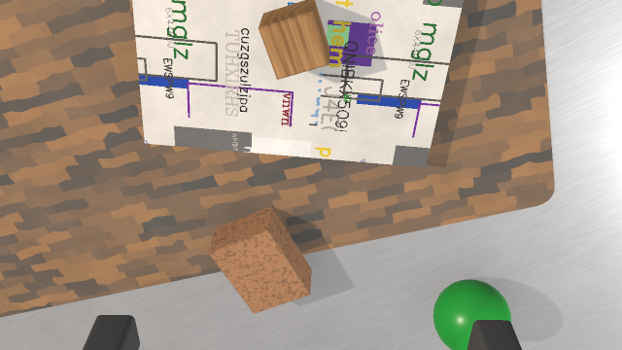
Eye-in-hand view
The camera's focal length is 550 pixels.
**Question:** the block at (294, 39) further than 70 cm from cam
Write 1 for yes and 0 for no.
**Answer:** 0

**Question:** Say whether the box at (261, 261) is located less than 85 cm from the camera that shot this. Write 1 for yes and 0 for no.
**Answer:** 1

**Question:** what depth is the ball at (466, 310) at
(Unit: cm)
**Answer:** Relative to the camera, the ball at (466, 310) sits at a depth of 46.4 cm.

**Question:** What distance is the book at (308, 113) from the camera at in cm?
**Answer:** Looking through the camera, the book at (308, 113) is about 40.9 cm away.

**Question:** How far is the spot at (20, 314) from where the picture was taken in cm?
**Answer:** The distance between the camera and the spot at (20, 314) comes out to 55.3 cm.

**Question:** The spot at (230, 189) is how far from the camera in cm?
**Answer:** The distance between the lens and the spot at (230, 189) is 46.5 cm.

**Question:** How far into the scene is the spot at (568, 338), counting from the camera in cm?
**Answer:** The distance from the camera to the spot at (568, 338) is 55.0 cm.

